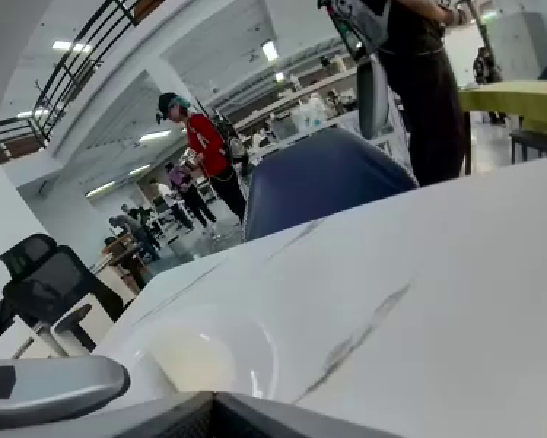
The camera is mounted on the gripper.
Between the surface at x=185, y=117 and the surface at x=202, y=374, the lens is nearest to the surface at x=202, y=374.
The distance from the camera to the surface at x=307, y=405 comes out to 8.5 centimetres.
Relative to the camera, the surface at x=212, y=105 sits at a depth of 264.6 centimetres.
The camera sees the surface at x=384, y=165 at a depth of 53.0 centimetres.
